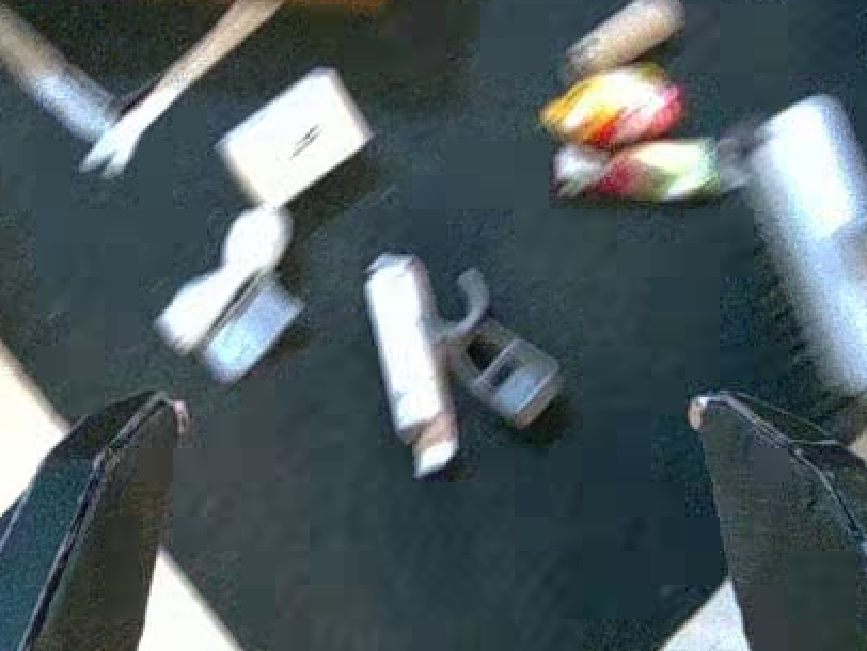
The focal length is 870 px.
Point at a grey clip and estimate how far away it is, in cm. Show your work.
Pixel: (498, 366)
Endpoints: (459, 381), (514, 333)
Size in pixels = √((514 - 459)² + (381 - 333)²) = 73 px
Actual size ≈ 5.7 cm
Distance = focal length × actual size / size in pixels = 870 × 5.7 / 73 = 67.9 cm
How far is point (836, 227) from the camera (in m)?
0.606
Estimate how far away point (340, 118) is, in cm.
71.3
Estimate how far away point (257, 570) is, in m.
0.683
